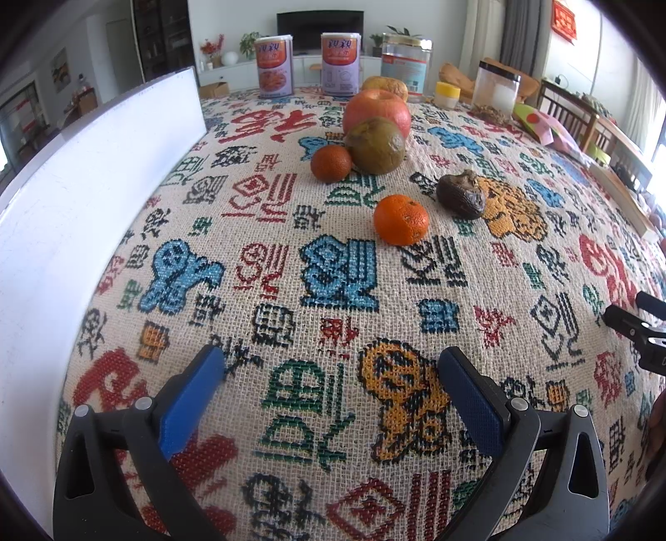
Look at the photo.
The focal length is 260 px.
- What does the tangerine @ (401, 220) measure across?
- 3 centimeters.
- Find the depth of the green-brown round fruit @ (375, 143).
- 17 centimeters.
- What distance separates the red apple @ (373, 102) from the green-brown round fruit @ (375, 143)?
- 6 centimeters.
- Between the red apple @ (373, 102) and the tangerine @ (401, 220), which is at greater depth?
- The red apple.
